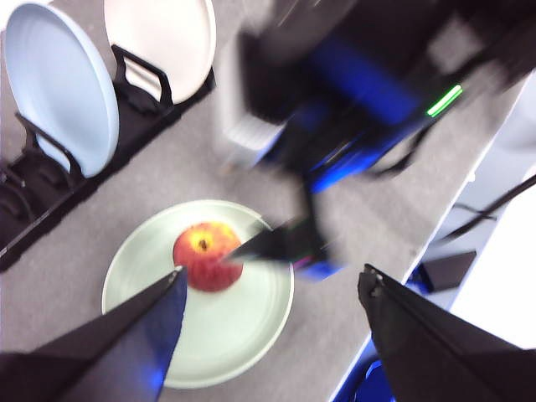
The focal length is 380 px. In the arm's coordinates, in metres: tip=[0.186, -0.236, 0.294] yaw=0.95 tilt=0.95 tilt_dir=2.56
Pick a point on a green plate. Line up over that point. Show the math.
Green plate: pixel (231, 326)
Spot straight below the gripper: (289, 393)
Error right in the picture ≈ -0.059 m
Error up in the picture ≈ 0.062 m
Picture right, in the arm's axes = (cos(yaw), sin(yaw)) = (cos(0.95), sin(0.95)) = (0.582, 0.813)
Picture up, in the arm's axes = (-sin(yaw), cos(yaw)) = (-0.813, 0.582)
Move = error right × picture right + error up × picture up = -0.059 × (0.582, 0.813) + 0.062 × (-0.813, 0.582) = (-0.085, -0.012) m
New position = tip + move = (0.186, -0.236) + (-0.085, -0.012) = (0.101, -0.248) m
Distance to move = √((-0.085)² + (-0.012)²) = 0.086 m
Lined up already (within 0.02 m)? 0.086 ≥ 0.02, so no
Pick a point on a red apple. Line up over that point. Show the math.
Red apple: pixel (199, 247)
Spot straight below the gripper: (289, 393)
Error right in the picture ≈ -0.084 m
Error up in the picture ≈ 0.119 m
Picture right, in the arm's axes = (cos(yaw), sin(yaw)) = (cos(0.95), sin(0.95)) = (0.582, 0.813)
Picture up, in the arm's axes = (-sin(yaw), cos(yaw)) = (-0.813, 0.582)
Move = error right × picture right + error up × picture up = -0.084 × (0.582, 0.813) + 0.119 × (-0.813, 0.582) = (-0.146, 0.001) m
New position = tip + move = (0.186, -0.236) + (-0.146, 0.001) = (0.040, -0.235) m
Distance to move = √((-0.146)² + 0.001²) = 0.146 m
Lined up already (within 0.02 m)? 0.146 ≥ 0.02, so no
